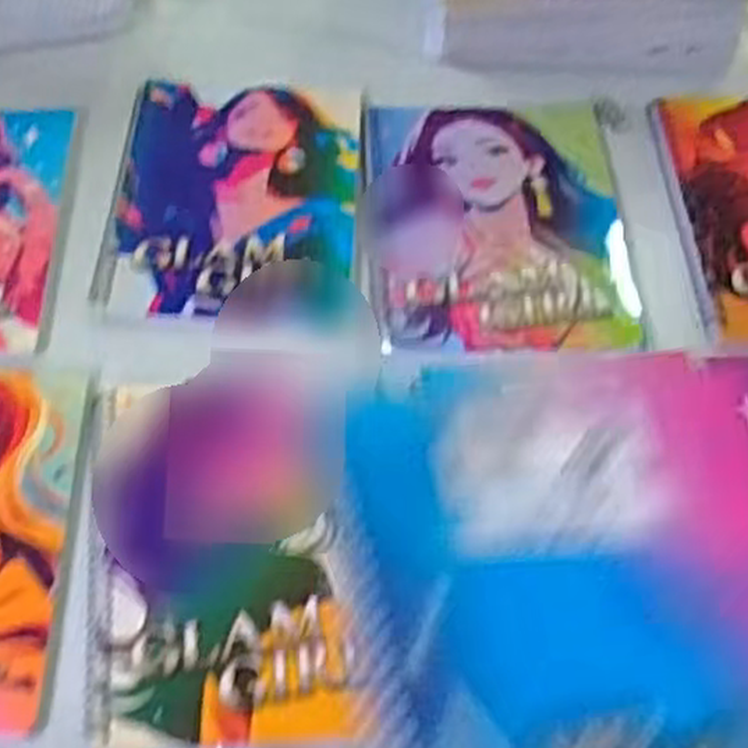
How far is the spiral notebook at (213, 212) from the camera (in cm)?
62.8
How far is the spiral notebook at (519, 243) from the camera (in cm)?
61.1
